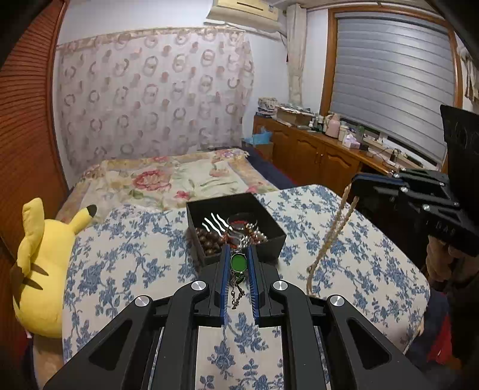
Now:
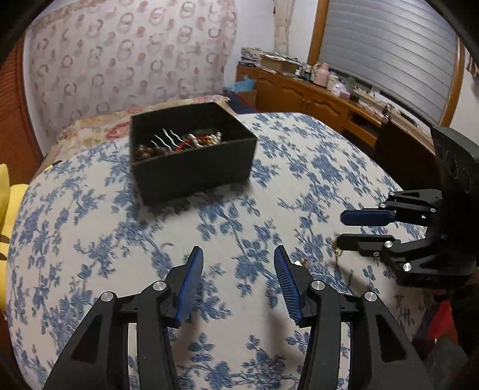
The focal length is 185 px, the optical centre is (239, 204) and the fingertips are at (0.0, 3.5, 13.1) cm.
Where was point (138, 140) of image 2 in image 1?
[194, 224]
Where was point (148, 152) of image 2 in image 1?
[203, 235]
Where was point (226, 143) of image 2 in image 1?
[265, 241]
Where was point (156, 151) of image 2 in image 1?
[209, 236]
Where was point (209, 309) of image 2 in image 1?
[255, 344]
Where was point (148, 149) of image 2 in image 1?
[202, 232]
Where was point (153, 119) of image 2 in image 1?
[204, 206]
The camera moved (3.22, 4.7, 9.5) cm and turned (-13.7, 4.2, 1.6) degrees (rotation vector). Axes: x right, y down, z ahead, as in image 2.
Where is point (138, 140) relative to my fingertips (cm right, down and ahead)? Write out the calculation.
In image 1: (194, 224)
Lens distortion: too large to triangulate
Depth by eye ≈ 22.0 cm
Right of the camera ≈ -14.1 cm
Down from the camera ≈ -8.9 cm
From the fingertips = (right, down, depth) - fingertips = (-14.1, -8.9, 22.0) - (0.0, 3.5, 13.1) = (-14.1, -12.4, 8.9) cm
Between the fingers? no
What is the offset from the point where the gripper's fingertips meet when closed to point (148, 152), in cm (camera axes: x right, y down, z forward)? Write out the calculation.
In image 1: (203, 235)
Lens distortion: too large to triangulate
Depth by eye ≈ 20.4 cm
Right of the camera ≈ -11.4 cm
Down from the camera ≈ -6.5 cm
From the fingertips = (right, down, depth) - fingertips = (-11.4, -6.5, 20.4) - (0.0, 3.5, 13.1) = (-11.4, -10.0, 7.3) cm
Between the fingers? no
